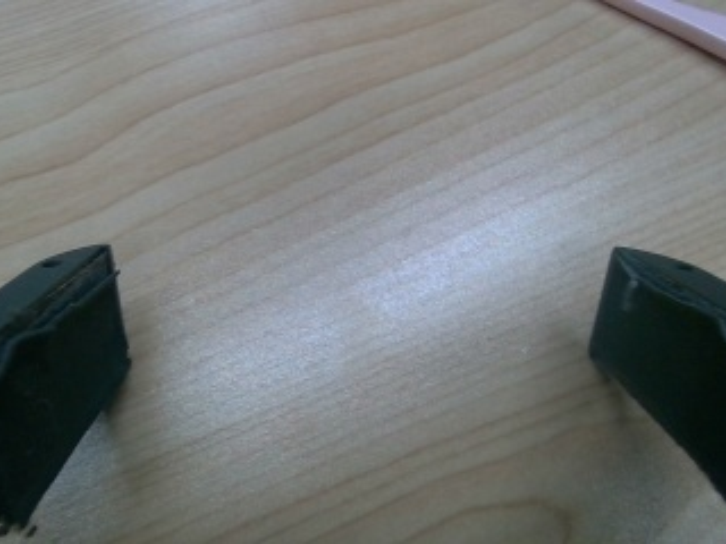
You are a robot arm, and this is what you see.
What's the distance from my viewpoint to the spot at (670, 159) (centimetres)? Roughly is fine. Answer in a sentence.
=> It's roughly 12 cm from the lens.
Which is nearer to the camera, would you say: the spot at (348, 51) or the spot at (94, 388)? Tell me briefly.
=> Looks like the spot at (94, 388).
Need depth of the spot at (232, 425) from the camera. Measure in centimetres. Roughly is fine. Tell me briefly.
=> Maybe 9 cm.
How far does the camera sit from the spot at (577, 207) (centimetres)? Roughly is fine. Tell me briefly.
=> Roughly 12 cm.
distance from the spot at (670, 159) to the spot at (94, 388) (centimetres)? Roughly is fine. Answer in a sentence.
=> I get 13 cm.
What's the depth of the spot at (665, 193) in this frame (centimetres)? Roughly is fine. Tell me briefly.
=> Roughly 12 cm from the viewpoint.
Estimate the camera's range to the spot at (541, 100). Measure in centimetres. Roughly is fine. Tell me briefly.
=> Around 13 cm.
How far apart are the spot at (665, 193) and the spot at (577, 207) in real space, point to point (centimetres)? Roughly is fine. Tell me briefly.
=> Somewhere around 2 cm.
